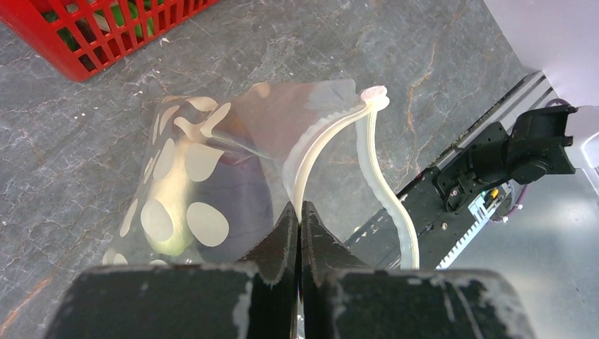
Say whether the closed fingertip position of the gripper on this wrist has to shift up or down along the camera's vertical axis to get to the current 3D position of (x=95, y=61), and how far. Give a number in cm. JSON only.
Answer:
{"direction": "up", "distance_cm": 12.4}

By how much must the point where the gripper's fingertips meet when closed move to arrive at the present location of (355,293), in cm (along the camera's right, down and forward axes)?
(0.7, -0.6, -11.8)

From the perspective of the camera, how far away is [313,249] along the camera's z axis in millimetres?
89

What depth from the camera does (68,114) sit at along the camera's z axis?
31.1 cm

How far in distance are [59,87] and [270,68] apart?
23.3 centimetres

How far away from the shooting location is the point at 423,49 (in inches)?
20.32

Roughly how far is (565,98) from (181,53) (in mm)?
746

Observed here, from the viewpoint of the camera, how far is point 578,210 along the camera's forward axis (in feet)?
1.959

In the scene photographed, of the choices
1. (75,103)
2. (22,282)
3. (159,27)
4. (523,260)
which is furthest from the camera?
(523,260)

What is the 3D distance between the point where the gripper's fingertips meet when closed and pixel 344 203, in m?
0.269

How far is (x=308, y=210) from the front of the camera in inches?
5.16

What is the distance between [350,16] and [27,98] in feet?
1.379

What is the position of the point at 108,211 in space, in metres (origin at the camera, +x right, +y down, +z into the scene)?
(-0.201, 0.042, 0.310)

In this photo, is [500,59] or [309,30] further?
[500,59]

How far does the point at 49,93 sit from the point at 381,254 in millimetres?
428

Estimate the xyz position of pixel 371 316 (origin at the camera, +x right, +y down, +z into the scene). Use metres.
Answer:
(0.007, 0.015, 0.030)

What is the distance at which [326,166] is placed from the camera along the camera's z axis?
411mm

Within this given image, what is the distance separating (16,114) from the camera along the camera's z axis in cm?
29.5

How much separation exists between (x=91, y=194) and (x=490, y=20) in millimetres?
732

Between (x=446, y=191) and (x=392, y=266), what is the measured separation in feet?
0.492

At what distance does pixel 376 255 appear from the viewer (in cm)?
41.5

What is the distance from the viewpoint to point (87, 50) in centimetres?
26.9

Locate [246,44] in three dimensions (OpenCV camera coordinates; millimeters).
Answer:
(-75, -165, 397)

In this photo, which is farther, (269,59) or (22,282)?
(269,59)

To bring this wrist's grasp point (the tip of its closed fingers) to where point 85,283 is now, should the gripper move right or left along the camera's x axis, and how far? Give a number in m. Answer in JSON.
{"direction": "left", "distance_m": 0.022}

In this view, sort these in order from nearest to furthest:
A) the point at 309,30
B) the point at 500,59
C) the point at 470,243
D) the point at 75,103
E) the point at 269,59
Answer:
the point at 75,103
the point at 269,59
the point at 309,30
the point at 470,243
the point at 500,59

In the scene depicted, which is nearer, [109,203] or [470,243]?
[109,203]
